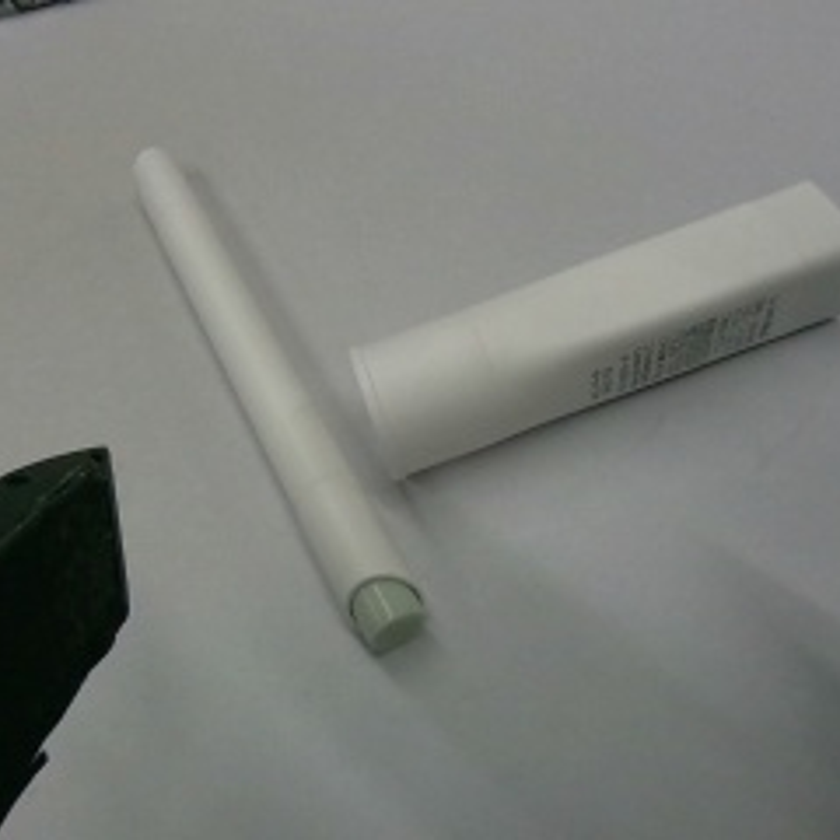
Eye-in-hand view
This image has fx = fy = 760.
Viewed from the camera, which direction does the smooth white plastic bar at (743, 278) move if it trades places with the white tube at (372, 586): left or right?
Left
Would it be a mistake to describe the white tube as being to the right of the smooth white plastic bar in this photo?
Yes
